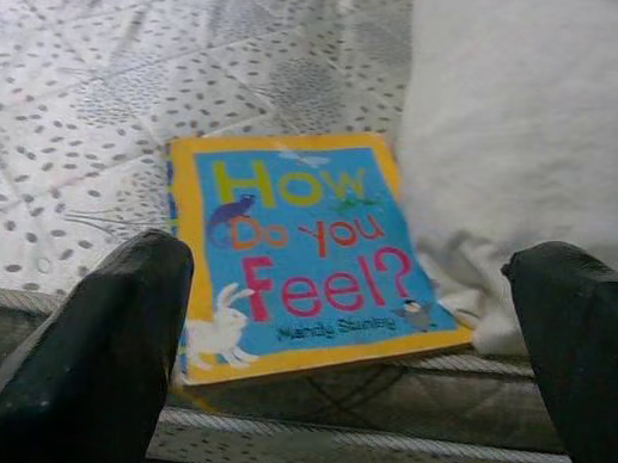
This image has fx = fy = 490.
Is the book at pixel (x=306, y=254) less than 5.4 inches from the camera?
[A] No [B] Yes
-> A
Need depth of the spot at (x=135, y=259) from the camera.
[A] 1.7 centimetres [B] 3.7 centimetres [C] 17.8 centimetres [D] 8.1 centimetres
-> D
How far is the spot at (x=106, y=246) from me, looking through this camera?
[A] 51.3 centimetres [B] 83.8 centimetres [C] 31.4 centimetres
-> C
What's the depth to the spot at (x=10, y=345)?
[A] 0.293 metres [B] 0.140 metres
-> A
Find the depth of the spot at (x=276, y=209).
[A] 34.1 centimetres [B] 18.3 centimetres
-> A
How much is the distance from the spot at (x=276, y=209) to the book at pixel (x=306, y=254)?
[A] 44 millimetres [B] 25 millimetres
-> A
